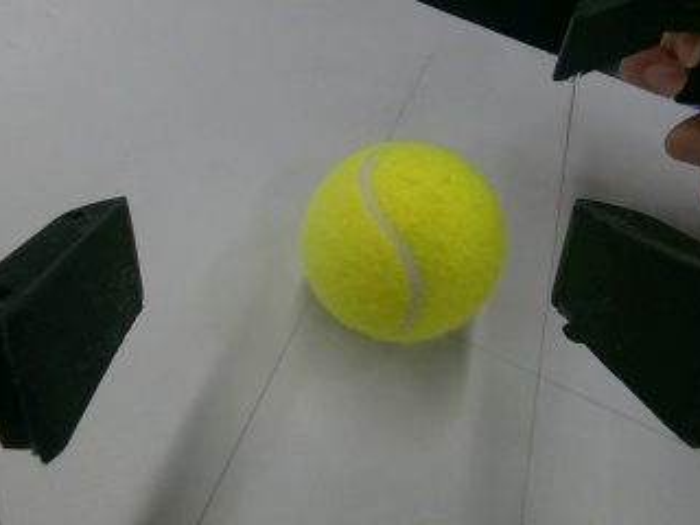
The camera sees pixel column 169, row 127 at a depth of 0.213 meters.
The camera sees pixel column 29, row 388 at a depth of 0.062 meters.
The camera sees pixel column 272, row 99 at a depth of 0.243 meters.
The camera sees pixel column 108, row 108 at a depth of 0.210 meters.
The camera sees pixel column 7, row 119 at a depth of 0.190 meters.
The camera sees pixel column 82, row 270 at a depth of 0.073 meters.
